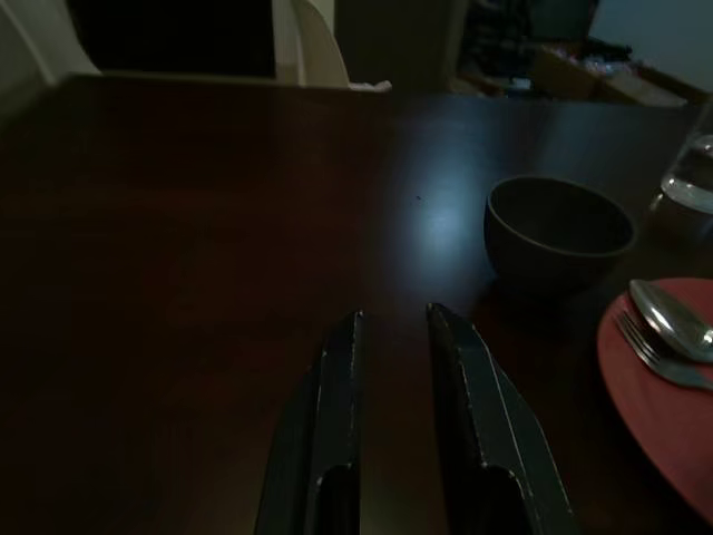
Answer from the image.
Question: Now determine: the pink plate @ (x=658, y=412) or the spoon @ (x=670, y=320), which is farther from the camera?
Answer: The spoon

